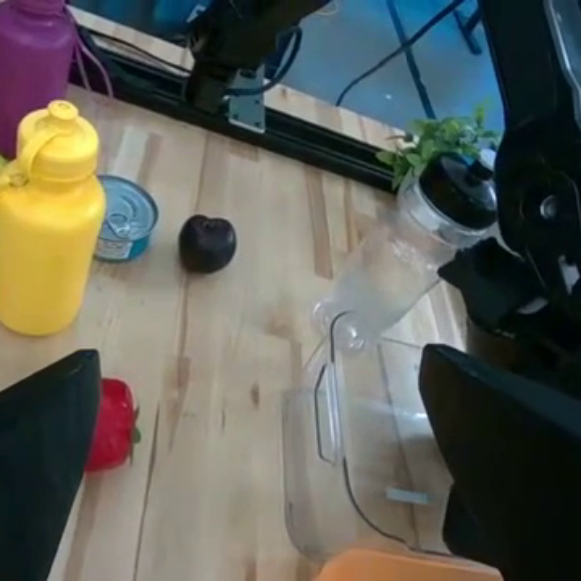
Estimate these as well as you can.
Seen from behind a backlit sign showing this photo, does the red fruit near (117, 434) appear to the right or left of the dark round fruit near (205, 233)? Right.
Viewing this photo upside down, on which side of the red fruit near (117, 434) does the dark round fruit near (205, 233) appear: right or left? Left.
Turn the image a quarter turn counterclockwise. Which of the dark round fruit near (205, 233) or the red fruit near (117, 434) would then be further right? The red fruit.
